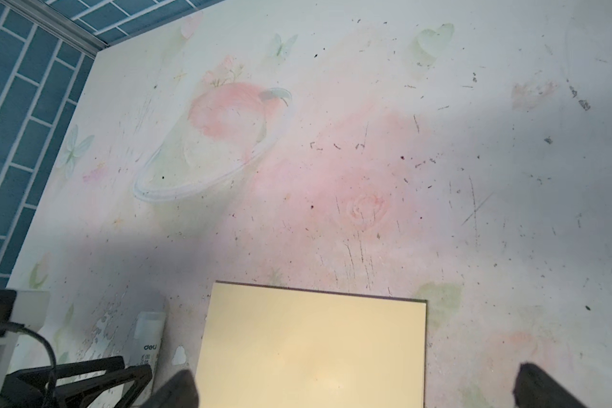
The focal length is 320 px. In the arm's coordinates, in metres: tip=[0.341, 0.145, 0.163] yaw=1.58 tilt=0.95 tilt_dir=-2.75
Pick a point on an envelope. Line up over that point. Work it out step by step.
Envelope: pixel (316, 356)
Spot straight below the gripper: (451, 360)
Offset right in the picture ≈ -0.106 m
Offset up in the picture ≈ 0.001 m
Picture right, in the arm's axes = (cos(yaw), sin(yaw)) = (cos(1.58), sin(1.58)) = (-0.009, 1.000)
Picture up, in the arm's axes = (-sin(yaw), cos(yaw)) = (-1.000, -0.009)
Move = offset right · picture right + offset up · picture up = -0.106 · (-0.009, 1.000) + 0.001 · (-1.000, -0.009) = (0.000, -0.106) m
Goal = tip + move = (0.341, 0.145) + (0.000, -0.106) = (0.341, 0.039) m
Distance to move = √(0.000² + (-0.106)²) = 0.106 m
Lined up to begin with (within 0.02 m)? 0.106 ≥ 0.02, so no
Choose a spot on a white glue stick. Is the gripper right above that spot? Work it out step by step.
White glue stick: pixel (148, 339)
Spot straight below the gripper: (451, 360)
Offset right in the picture ≈ -0.307 m
Offset up in the picture ≈ 0.013 m
Picture right, in the arm's axes = (cos(yaw), sin(yaw)) = (cos(1.58), sin(1.58)) = (-0.009, 1.000)
Picture up, in the arm's axes = (-sin(yaw), cos(yaw)) = (-1.000, -0.009)
Move = offset right · picture right + offset up · picture up = -0.307 · (-0.009, 1.000) + 0.013 · (-1.000, -0.009) = (-0.010, -0.307) m
Goal = tip + move = (0.341, 0.145) + (-0.010, -0.307) = (0.331, -0.162) m
Distance to move = √((-0.010)² + (-0.307)²) = 0.307 m
Lined up (within 0.02 m)? 0.307 ≥ 0.02, so no
